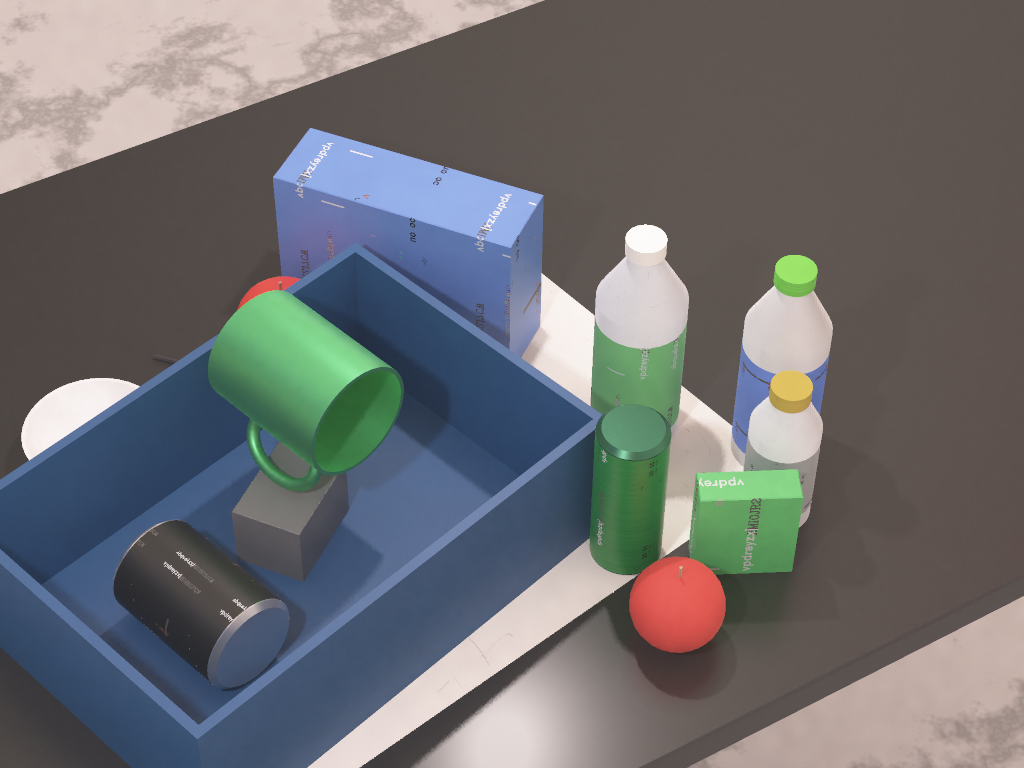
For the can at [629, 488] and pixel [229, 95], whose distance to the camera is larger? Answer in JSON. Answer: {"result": "pixel [229, 95]"}
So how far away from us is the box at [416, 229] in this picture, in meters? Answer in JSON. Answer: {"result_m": 1.73}
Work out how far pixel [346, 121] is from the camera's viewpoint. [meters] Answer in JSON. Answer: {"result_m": 2.02}
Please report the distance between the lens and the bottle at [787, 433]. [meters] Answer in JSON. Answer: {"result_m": 1.62}
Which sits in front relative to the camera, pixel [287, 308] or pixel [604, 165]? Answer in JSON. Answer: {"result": "pixel [287, 308]"}
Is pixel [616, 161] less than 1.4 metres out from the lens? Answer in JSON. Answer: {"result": false}
